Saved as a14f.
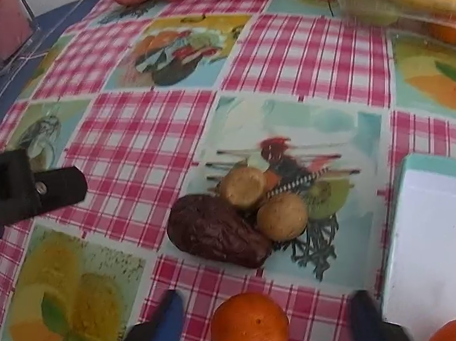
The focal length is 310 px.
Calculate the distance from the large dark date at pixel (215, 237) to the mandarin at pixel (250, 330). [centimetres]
4.9cm
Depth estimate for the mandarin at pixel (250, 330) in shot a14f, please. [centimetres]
12.7cm
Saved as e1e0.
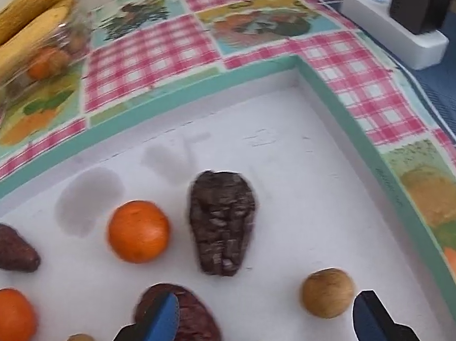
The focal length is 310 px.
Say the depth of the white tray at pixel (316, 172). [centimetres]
19.3cm
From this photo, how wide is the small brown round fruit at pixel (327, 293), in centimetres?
2.8cm
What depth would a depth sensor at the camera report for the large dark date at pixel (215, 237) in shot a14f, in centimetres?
15.2cm
